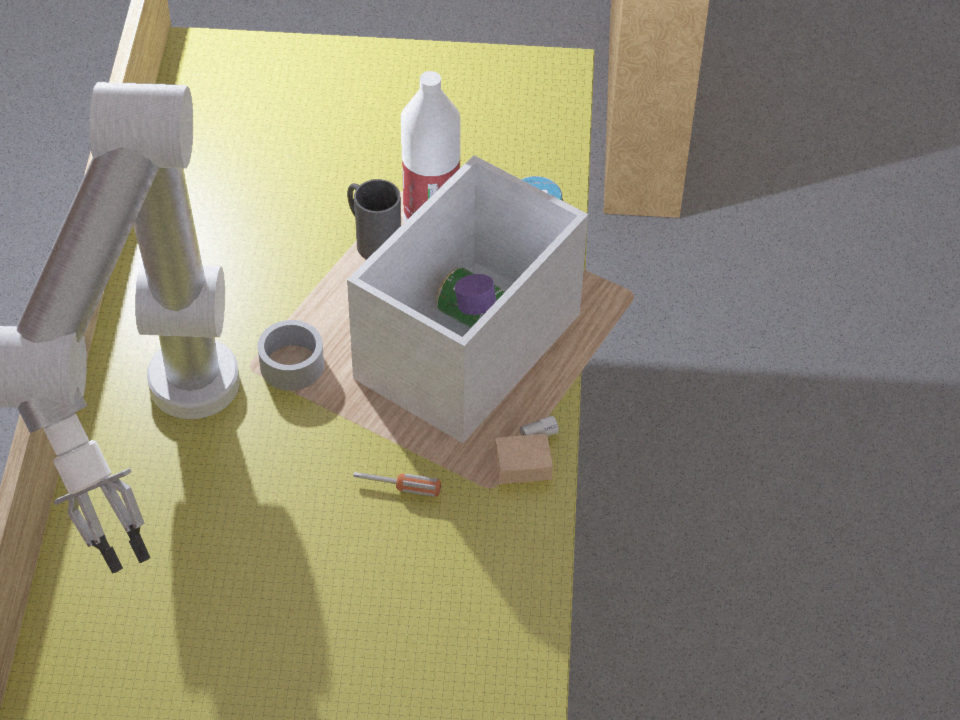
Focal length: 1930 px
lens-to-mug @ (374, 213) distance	2.90 m
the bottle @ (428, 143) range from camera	2.83 m
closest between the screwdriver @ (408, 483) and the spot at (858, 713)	The screwdriver @ (408, 483)
